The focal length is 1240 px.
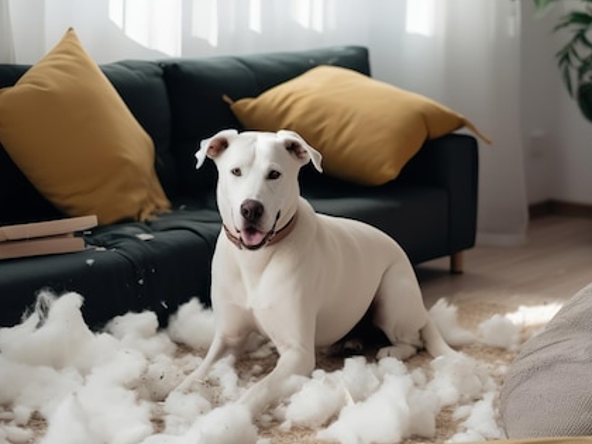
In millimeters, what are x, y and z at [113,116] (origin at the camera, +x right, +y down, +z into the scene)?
(-528, -306, 3607)

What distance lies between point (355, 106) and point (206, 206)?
67 centimetres

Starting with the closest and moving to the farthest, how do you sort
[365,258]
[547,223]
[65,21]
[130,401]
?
[130,401] < [365,258] < [65,21] < [547,223]

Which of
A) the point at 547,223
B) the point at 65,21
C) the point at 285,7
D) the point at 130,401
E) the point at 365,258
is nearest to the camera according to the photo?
the point at 130,401

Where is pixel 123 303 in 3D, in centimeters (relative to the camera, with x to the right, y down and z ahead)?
(-45, 21, 322)

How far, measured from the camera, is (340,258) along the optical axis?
10.3 feet

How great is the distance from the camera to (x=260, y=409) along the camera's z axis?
111 inches

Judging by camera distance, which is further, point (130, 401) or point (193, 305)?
point (193, 305)

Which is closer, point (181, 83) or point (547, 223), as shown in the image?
point (181, 83)

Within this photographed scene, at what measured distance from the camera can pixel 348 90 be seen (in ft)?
14.0

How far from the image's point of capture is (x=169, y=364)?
304 centimetres

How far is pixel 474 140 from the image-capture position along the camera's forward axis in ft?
14.5

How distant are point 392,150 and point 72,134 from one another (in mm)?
1149

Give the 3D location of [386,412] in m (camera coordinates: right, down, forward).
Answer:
(0.19, 0.41, 2.65)

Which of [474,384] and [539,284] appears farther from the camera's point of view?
[539,284]

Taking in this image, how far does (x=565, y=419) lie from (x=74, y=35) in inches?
76.6

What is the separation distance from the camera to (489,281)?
445 centimetres

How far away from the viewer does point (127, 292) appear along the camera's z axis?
3227 millimetres

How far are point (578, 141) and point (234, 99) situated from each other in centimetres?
229

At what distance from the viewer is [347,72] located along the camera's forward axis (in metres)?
4.46

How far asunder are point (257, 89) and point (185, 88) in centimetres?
33

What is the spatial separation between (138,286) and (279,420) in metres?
0.65

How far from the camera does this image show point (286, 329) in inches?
119
